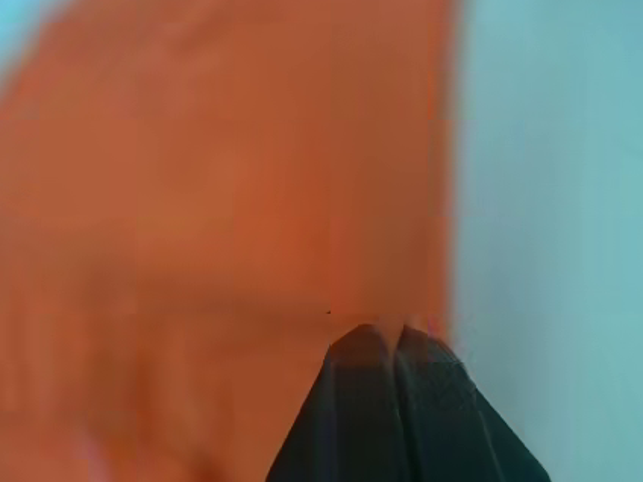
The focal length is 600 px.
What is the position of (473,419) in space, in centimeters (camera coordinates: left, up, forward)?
(-1.7, -2.0, 6.6)

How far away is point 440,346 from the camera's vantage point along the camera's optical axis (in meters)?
0.082

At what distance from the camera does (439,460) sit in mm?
61

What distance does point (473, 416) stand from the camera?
0.066 m

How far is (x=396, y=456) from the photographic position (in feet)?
0.200

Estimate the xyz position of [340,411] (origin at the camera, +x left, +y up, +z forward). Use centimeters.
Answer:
(-0.2, -2.0, 6.7)

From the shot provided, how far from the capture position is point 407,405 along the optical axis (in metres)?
0.068

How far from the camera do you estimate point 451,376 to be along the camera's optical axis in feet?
0.238

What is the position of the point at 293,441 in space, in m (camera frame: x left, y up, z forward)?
(0.003, -0.023, 0.068)

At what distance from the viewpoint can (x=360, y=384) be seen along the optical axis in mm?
71

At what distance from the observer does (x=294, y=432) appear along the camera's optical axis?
6.9 centimetres

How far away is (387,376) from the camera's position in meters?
0.072
